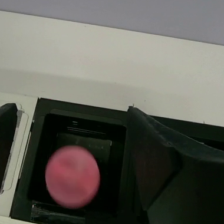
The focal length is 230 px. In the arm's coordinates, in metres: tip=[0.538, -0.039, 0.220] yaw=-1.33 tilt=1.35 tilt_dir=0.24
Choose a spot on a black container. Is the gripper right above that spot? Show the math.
Black container: at (34, 169)
Spot straight below the gripper: (74, 160)
Error right in the image ≈ -0.034 m
Error up in the image ≈ -0.028 m
Image right, in the arm's axes = (cos(yaw), sin(yaw)) = (cos(-1.33), sin(-1.33)) = (0.238, -0.971)
Image up, in the arm's axes = (-sin(yaw), cos(yaw)) = (0.971, 0.238)
Move = error right × image right + error up × image up = -0.034 × (0.238, -0.971) + (-0.028) × (0.971, 0.238) = (-0.035, 0.026) m
Goal = tip + move = (0.538, -0.039) + (-0.035, 0.026) = (0.503, -0.013) m
Distance to move = √((-0.035)² + 0.026²) = 0.044 m
Lined up (within 0.02 m)? 0.044 ≥ 0.02, so no
